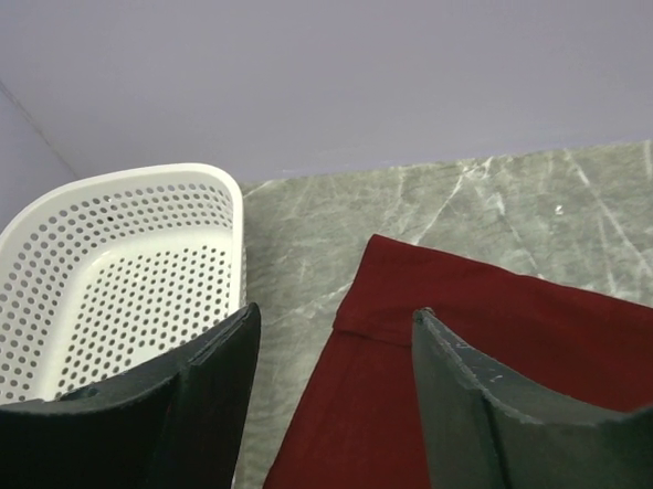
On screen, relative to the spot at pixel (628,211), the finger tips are lower.
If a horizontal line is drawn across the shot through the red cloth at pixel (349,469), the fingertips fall above it.
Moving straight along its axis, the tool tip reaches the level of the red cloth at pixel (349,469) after 1.2 cm.
